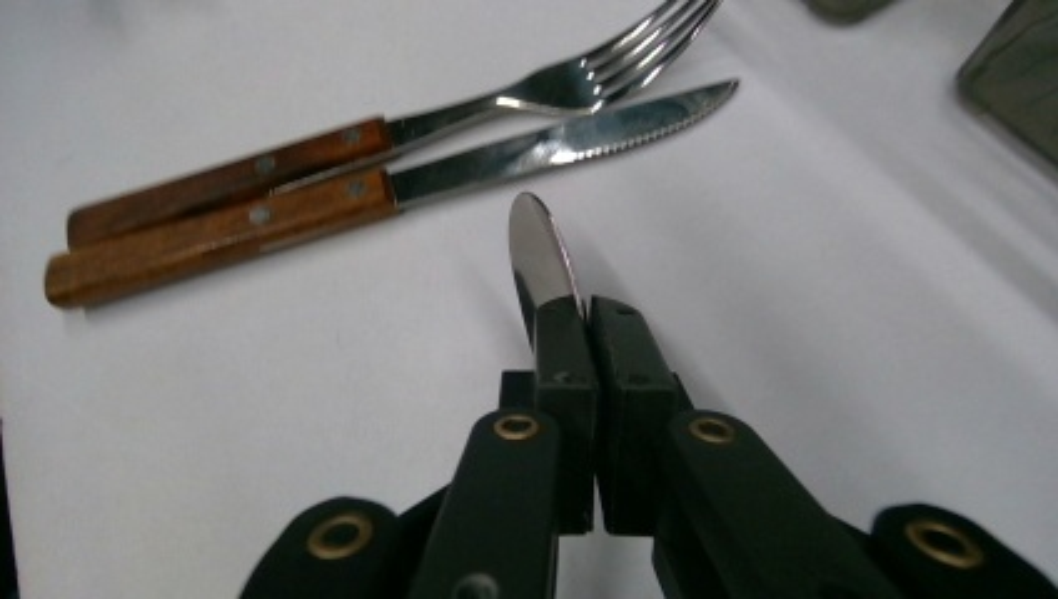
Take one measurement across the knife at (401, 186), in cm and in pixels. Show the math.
Actual span ~ 19.9 cm
Endpoints: (46, 288), (732, 92)
Apparent span = sqrt((732 - 46)**2 + (288 - 92)**2) = 713 px
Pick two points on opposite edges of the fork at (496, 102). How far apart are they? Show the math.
Actual span ~ 17.9 cm
Endpoints: (133, 231), (700, 31)
Apparent span = sqrt((700 - 133)**2 + (231 - 31)**2) = 601 px
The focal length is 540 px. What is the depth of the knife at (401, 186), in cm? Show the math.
Depth = focal length * actual span / apparent span = 540 * 19.9 / 713 = 15.1 cm
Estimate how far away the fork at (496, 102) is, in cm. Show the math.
Depth = focal length * actual span / apparent span = 540 * 17.9 / 601 = 16.1 cm
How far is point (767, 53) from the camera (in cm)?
16.7
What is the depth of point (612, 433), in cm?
7.7
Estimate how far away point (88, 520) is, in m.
0.128
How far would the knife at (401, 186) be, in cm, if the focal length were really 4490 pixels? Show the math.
Depth = focal length * actual span / apparent span = 4490 * 19.9 / 713 = 125.3 cm
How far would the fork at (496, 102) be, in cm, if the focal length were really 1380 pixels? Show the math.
Depth = focal length * actual span / apparent span = 1380 * 17.9 / 601 = 41.1 cm
